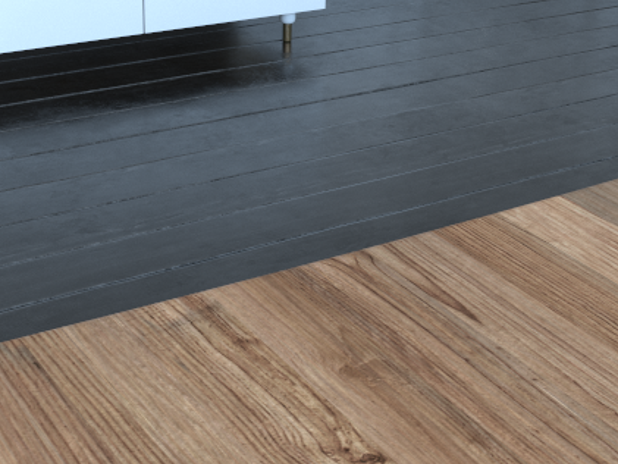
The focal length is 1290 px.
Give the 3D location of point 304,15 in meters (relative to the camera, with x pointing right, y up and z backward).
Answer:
(-0.01, 0.72, -4.31)

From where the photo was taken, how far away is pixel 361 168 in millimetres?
3169

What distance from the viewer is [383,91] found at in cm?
367

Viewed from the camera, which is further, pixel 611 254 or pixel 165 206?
pixel 165 206

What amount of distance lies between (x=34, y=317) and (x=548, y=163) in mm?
1371

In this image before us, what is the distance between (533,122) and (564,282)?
2.38m

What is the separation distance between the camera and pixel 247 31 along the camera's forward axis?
413 centimetres

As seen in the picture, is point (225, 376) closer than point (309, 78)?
Yes

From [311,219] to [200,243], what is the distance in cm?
27

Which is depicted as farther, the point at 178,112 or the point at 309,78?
the point at 309,78

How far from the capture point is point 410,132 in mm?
3389

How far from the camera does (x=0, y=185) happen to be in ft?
9.93

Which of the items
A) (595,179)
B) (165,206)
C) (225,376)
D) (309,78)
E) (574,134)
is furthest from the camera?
(309,78)

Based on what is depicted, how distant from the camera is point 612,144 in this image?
3351 mm

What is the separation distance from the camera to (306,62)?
3.87m

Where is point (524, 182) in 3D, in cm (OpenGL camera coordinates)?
(52, 12, -311)

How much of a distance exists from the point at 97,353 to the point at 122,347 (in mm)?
20

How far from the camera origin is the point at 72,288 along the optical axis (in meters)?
2.60

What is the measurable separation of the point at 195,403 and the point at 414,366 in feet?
0.57

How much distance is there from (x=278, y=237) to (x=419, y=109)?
2.90 feet

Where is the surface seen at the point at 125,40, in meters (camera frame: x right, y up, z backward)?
(-0.56, 0.59, -4.01)

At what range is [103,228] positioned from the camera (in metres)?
2.84

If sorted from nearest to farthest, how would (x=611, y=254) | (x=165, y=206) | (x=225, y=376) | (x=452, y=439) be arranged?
(x=452, y=439), (x=225, y=376), (x=611, y=254), (x=165, y=206)
